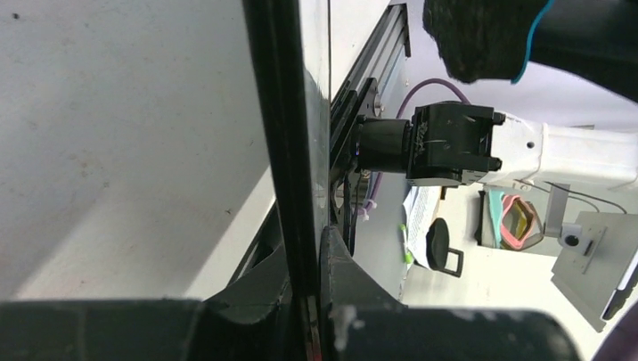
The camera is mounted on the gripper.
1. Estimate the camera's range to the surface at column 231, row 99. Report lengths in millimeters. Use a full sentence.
The distance between the lens and the surface at column 231, row 99 is 243 mm.
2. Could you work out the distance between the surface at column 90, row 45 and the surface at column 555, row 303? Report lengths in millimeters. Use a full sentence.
The surface at column 90, row 45 and the surface at column 555, row 303 sit about 2645 mm from each other.
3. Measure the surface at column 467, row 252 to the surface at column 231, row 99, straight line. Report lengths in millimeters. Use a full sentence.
In the real scene, the surface at column 467, row 252 and the surface at column 231, row 99 are separated by 2630 mm, point to point.
